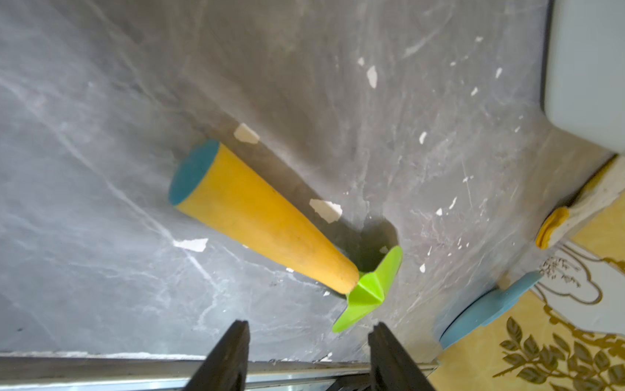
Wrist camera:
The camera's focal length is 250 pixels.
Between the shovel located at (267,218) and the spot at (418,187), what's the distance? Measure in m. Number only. 0.120
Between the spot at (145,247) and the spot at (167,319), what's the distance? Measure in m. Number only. 0.050
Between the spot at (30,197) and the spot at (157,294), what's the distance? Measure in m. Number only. 0.064
